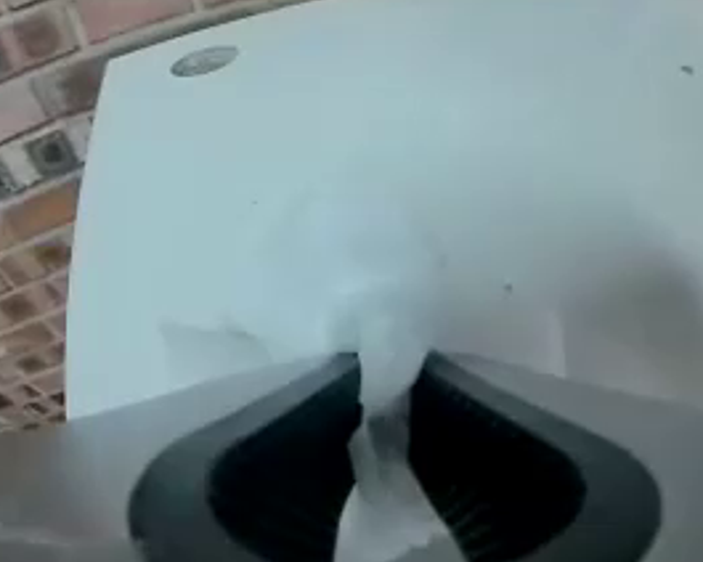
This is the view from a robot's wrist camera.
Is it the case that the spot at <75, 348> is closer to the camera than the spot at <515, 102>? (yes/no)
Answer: Yes
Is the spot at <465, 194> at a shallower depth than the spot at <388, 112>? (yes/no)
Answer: Yes
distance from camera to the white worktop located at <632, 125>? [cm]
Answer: Around 18.1 centimeters.
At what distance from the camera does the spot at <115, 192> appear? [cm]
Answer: Approximately 20.0 centimeters.
